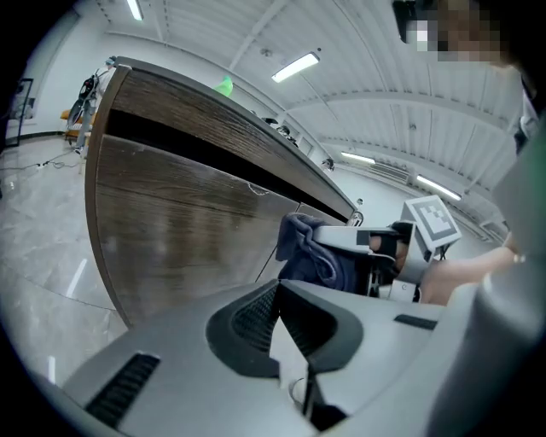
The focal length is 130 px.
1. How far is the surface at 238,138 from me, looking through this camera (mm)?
I'd say 164 mm.
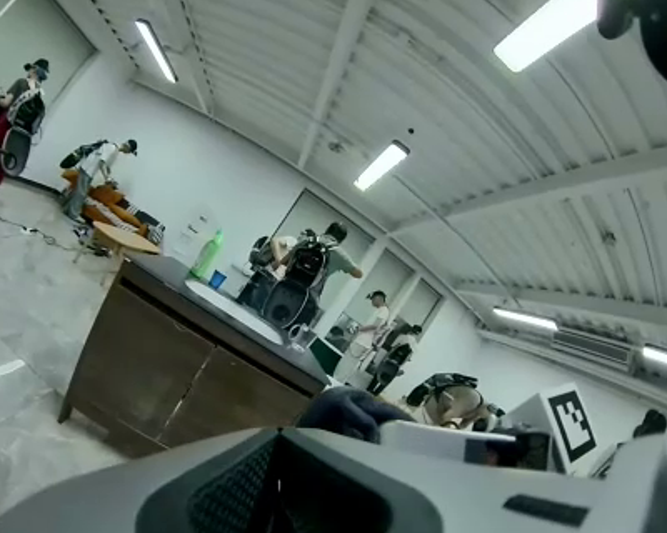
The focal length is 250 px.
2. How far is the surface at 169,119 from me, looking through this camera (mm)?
I'd say 3697 mm.
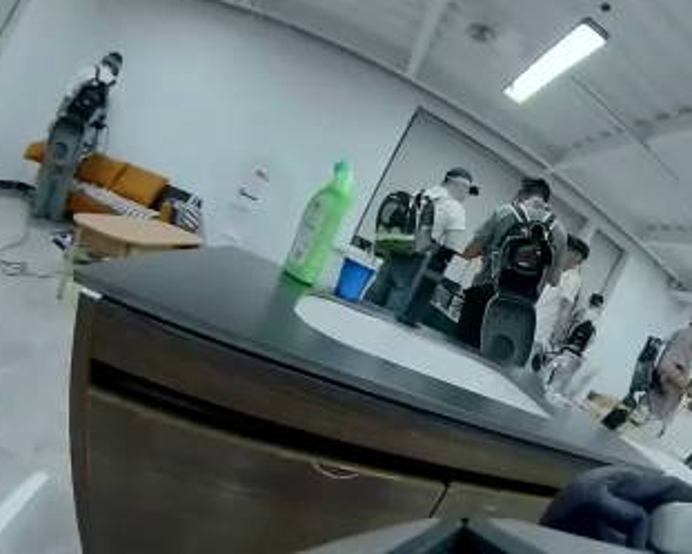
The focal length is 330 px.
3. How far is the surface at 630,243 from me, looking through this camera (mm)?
I'd say 3773 mm.
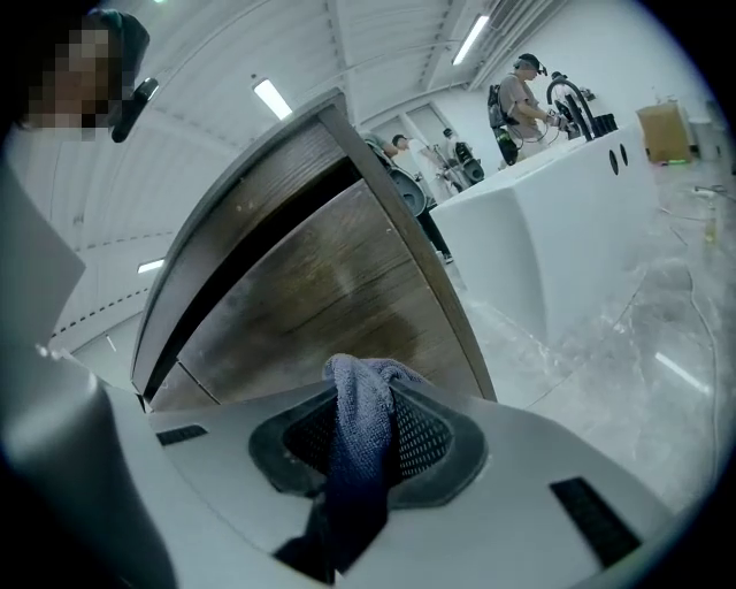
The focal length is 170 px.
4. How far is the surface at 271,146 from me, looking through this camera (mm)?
I'd say 115 mm.
